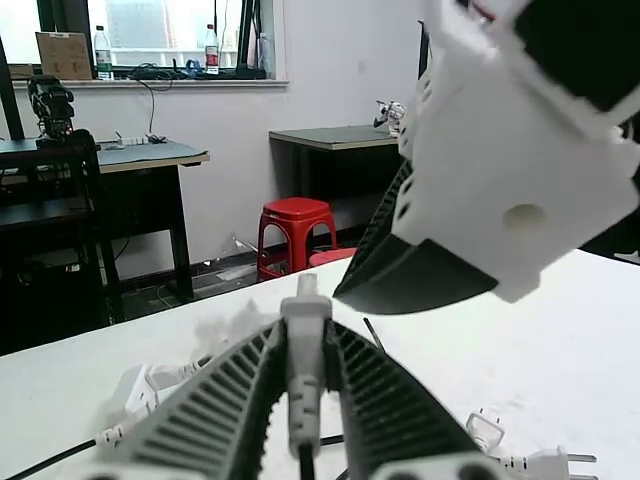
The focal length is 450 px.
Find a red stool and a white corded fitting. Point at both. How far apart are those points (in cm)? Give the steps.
Red stool: at (294, 215), depth ≈ 195.8 cm
White corded fitting: at (485, 429), depth ≈ 30.1 cm
Offset in the image plane ≈ 32.1 cm
Depth offset = 195.8 - 30.1 = 165.7 cm
Total distance = √(offset in the image plane² + depth offset²) = √(32.1² + 165.7²) = 168.8 cm
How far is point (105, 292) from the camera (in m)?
1.365
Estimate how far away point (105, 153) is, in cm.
157.8
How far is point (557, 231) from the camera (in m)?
0.111
